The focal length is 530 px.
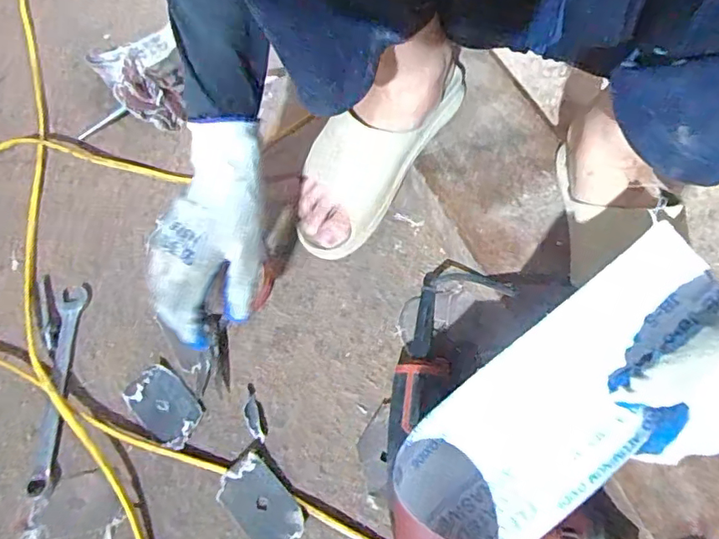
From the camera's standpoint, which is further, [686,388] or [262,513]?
[262,513]

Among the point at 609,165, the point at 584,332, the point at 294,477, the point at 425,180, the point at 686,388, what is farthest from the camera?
the point at 425,180

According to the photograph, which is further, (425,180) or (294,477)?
(425,180)

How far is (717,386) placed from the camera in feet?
0.92

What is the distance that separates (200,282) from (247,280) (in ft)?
0.12

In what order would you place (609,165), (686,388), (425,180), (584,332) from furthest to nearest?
(425,180) > (609,165) > (584,332) > (686,388)

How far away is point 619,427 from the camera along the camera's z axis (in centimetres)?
34.0

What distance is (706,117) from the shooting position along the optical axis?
0.728 feet

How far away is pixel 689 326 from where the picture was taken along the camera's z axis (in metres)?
0.33

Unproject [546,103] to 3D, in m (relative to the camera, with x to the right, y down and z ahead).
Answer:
(0.219, -0.195, 0.622)

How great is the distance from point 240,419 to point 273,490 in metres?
0.07

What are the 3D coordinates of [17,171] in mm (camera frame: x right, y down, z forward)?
(-370, -106, 578)

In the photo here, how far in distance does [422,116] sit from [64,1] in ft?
1.74

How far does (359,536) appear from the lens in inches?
16.85

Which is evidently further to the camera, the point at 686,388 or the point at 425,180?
the point at 425,180

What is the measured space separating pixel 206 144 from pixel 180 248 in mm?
82

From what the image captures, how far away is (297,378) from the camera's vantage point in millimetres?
481

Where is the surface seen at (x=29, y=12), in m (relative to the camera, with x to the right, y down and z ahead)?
(-0.416, -0.325, 0.673)

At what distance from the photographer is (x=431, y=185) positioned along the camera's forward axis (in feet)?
1.65

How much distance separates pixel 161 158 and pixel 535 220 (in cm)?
39.6

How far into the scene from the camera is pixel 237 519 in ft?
1.41

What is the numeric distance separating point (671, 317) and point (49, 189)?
583mm

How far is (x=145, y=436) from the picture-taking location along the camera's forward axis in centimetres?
45.3
